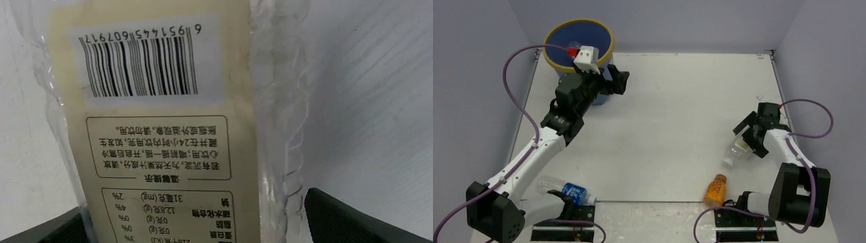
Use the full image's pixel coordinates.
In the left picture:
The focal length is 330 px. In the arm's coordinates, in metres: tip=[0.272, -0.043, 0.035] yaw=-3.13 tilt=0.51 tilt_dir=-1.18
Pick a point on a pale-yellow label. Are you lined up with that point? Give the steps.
Pale-yellow label: at (167, 111)
Where the gripper would land: (212, 188)
Error right in the picture ≈ 0.003 m
Error up in the picture ≈ 0.053 m
Picture right, in the arm's axes = (cos(yaw), sin(yaw)) = (cos(-3.13), sin(-3.13)) = (-1.000, -0.012)
Picture up, in the arm's axes = (-sin(yaw), cos(yaw)) = (0.012, -1.000)
Move = error right × picture right + error up × picture up = 0.003 × (-1.000, -0.012) + 0.053 × (0.012, -1.000) = (-0.002, -0.053) m
Target = tip + move = (0.272, -0.043) + (-0.002, -0.053) = (0.270, -0.096) m
Distance to move = √((-0.002)² + (-0.053)²) = 0.053 m
Lined up (within 0.02 m)? 0.053 ≥ 0.02, so no
